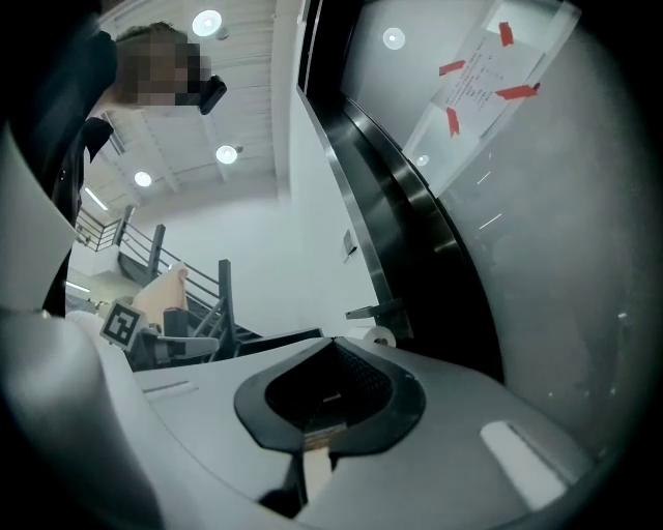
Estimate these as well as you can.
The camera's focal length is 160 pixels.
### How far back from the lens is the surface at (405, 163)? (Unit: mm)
~488 mm

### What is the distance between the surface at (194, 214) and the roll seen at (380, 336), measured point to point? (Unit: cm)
~554.6 cm

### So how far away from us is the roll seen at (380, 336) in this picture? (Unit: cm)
~32.3 cm

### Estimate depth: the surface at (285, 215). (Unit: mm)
~4022 mm

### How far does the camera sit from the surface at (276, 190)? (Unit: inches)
~170.4 in

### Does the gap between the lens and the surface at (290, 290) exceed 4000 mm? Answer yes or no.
no

